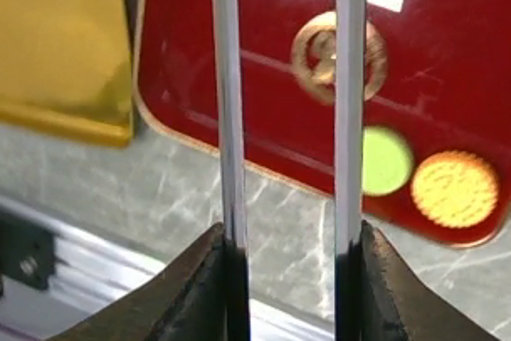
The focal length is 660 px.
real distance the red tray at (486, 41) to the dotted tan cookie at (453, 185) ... 85 mm
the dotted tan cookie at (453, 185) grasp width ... 50 mm
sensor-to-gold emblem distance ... 378 mm
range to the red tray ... 344 mm
